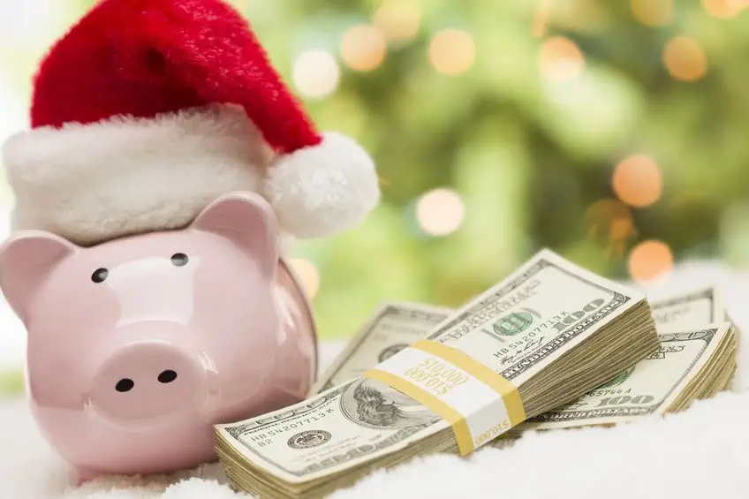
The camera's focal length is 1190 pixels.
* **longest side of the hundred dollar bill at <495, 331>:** 16.7 cm
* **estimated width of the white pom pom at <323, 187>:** 4.2 cm
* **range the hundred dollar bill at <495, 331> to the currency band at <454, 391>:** 4.4 cm
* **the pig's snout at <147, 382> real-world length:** 4.1 cm
